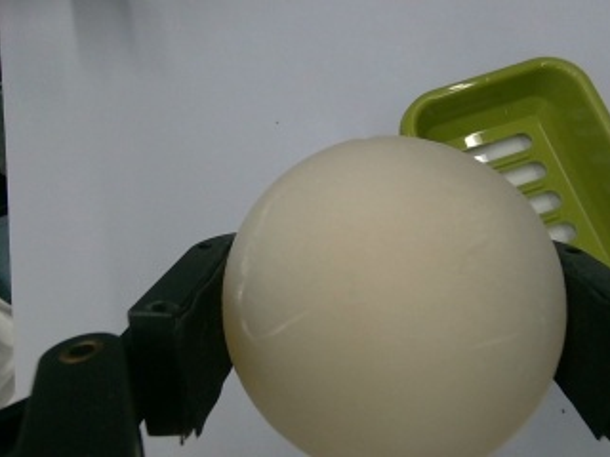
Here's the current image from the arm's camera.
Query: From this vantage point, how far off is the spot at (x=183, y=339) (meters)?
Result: About 0.068 meters.
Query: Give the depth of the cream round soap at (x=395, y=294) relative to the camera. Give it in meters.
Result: Estimated at 0.069 meters.
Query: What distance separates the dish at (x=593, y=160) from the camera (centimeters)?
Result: Looks like 18.5 centimeters.
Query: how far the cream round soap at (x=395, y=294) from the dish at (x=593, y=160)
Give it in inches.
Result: Roughly 6.8 inches.
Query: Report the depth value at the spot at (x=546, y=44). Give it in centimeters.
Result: About 23.3 centimeters.
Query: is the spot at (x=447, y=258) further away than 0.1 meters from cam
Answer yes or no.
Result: no
